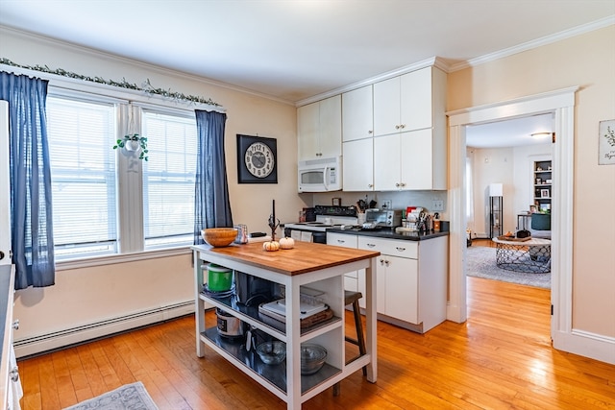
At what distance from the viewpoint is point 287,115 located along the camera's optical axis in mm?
4559

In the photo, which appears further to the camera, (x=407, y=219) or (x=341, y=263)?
(x=407, y=219)

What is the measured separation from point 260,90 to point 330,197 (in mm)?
1684

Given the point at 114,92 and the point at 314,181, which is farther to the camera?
the point at 314,181

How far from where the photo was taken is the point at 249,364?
7.19 feet

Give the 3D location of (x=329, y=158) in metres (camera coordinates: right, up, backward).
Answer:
(0.27, 0.58, -4.16)

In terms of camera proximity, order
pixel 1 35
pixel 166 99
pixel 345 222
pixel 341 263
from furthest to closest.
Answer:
pixel 345 222 > pixel 166 99 > pixel 1 35 > pixel 341 263

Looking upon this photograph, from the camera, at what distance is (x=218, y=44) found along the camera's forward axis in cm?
285

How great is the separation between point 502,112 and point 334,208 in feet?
7.37

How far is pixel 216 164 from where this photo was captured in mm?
3693

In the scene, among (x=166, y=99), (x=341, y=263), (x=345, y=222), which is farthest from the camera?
(x=345, y=222)

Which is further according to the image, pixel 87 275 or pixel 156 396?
pixel 87 275

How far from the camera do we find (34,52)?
272cm

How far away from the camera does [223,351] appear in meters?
2.39

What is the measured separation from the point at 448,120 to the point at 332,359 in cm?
259

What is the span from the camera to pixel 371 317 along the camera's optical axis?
2.29m

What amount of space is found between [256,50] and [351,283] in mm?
2511

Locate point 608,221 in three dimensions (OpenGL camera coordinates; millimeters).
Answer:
(2279, -124, -2523)

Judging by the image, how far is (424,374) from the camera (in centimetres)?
241

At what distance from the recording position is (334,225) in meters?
4.38

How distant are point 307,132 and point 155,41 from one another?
2.17m

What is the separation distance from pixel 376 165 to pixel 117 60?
2755mm

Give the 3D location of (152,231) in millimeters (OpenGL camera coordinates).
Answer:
(-1596, -277, -3430)
